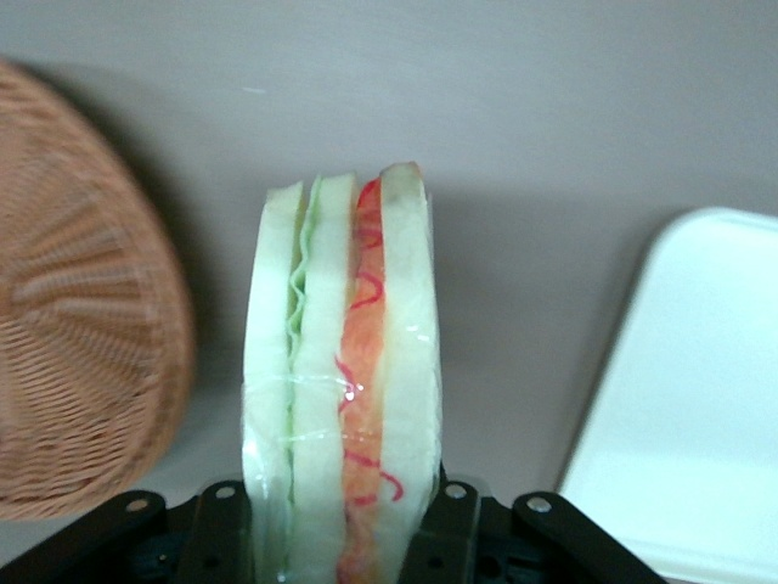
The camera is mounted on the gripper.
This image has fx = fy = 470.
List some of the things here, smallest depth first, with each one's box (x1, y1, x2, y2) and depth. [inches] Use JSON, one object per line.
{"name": "brown wicker basket", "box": [0, 61, 193, 520], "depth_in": 12.0}
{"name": "white plastic tray", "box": [562, 209, 778, 584], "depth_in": 12.8}

